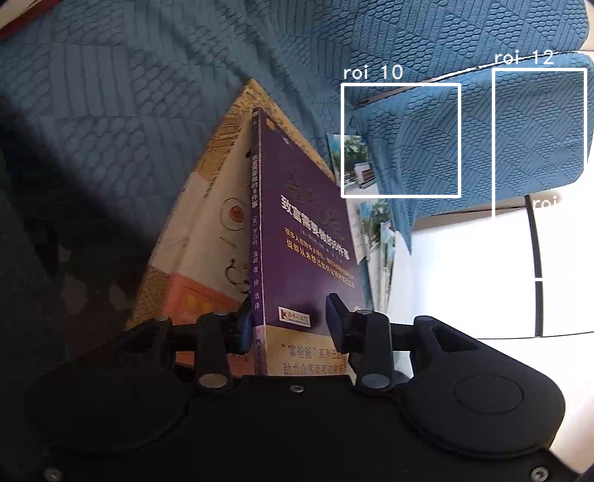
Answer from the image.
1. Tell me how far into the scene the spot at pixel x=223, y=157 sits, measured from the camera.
21 cm
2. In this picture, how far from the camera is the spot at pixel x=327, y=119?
38 cm
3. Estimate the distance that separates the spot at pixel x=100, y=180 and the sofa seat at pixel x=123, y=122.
4 cm
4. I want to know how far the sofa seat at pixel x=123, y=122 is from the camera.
15 cm
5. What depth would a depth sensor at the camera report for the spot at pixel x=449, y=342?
8 cm
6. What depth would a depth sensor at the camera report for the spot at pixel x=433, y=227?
79 cm
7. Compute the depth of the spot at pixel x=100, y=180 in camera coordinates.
14 cm
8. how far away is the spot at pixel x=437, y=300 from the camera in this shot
67 cm
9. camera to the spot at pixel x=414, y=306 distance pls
70 cm
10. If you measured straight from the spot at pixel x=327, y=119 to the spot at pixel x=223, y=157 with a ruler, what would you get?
23 cm
